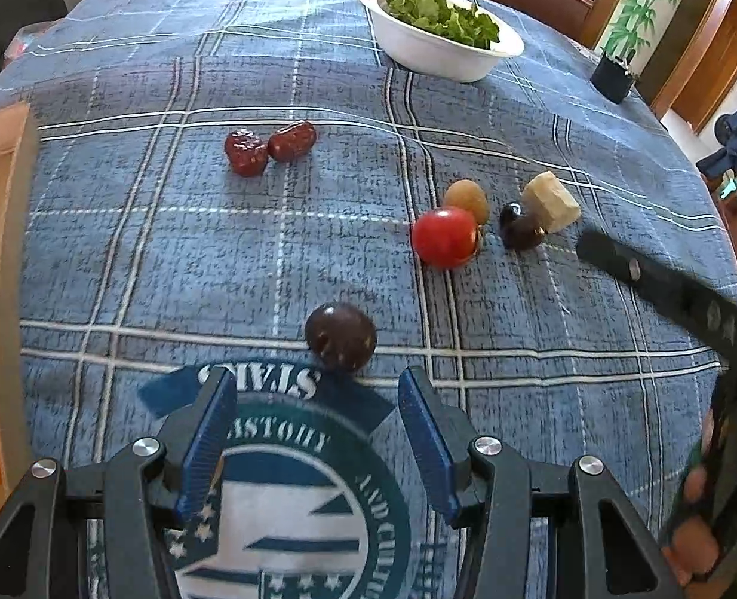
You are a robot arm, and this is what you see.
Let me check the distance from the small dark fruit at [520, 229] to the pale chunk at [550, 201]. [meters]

about 0.03 m

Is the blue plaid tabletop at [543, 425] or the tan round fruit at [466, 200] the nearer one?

the blue plaid tabletop

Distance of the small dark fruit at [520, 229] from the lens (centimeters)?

about 19 cm

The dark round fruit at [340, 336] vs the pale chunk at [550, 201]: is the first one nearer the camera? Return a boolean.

true

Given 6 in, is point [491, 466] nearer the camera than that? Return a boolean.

true

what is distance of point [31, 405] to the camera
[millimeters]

about 108 mm

